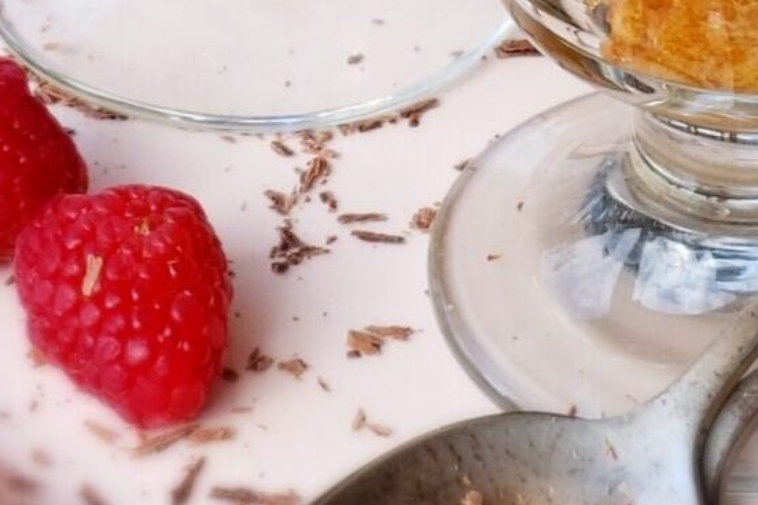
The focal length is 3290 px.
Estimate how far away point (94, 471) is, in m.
0.32
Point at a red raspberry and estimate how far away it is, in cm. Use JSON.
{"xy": [129, 299], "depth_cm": 33.1}
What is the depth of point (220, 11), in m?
0.41
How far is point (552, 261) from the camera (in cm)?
36.5
